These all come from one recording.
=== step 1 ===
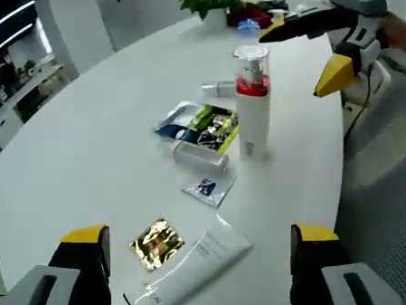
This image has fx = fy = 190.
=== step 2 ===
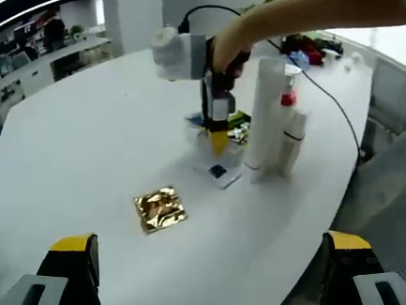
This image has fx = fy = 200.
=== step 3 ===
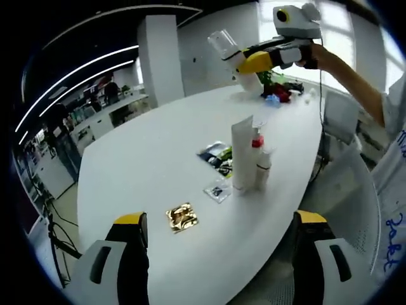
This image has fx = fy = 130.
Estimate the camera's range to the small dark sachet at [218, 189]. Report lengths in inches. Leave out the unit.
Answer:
13.1
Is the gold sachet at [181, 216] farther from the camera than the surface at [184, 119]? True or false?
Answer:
False
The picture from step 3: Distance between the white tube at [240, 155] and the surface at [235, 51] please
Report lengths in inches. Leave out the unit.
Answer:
6.6
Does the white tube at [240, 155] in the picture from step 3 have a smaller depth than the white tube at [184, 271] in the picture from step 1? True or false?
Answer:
False
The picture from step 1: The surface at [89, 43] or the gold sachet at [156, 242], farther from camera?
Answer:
surface at [89, 43]
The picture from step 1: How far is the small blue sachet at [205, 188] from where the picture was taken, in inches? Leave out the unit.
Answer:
10.6
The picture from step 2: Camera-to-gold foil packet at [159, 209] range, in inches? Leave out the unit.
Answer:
10.4
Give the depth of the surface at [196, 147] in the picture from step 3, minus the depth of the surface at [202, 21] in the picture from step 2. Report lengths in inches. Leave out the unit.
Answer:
-81.6
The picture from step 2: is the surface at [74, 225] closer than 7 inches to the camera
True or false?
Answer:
False
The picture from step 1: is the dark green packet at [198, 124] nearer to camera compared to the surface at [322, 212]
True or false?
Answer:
False
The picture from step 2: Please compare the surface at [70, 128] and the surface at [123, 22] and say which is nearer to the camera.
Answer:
surface at [70, 128]
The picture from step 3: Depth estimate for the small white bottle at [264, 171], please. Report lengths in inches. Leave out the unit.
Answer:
10.7
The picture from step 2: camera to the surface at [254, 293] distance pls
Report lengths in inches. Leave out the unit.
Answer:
6.9
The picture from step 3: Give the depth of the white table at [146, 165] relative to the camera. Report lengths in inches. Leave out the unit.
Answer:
17.0
